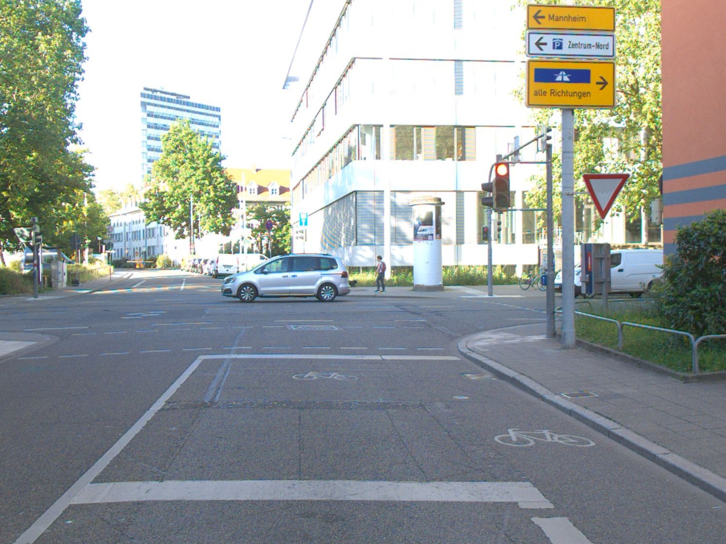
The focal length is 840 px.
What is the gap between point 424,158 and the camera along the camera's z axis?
5027 cm

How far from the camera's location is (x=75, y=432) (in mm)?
7823

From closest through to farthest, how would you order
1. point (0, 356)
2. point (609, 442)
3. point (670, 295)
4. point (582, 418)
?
1. point (609, 442)
2. point (582, 418)
3. point (670, 295)
4. point (0, 356)

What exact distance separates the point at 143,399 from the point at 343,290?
70.7ft

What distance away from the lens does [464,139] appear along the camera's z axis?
166 ft

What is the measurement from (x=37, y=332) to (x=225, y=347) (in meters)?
6.84

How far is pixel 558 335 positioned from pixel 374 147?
35145mm

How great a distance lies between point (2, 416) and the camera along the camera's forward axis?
8933mm

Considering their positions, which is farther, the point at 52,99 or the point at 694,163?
the point at 52,99

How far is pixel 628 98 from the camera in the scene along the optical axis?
4023 cm

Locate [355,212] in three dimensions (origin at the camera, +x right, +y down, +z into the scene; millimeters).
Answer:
(-448, -3360, 49854)

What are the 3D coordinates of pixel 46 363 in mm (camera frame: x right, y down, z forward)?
(-5158, 1425, 13584)

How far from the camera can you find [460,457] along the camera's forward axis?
6.88 meters

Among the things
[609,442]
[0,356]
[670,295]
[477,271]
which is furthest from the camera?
[477,271]

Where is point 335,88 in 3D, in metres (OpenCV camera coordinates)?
(-1.90, -12.14, 58.07)

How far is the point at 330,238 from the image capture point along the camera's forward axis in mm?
62095

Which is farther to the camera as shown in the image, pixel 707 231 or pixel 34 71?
pixel 34 71

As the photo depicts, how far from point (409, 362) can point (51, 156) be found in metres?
31.8

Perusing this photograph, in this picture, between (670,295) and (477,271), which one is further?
(477,271)

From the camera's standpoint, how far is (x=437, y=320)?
69.0 feet

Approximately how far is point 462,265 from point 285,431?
3820cm

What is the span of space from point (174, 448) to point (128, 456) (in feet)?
1.53

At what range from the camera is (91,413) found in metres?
8.84
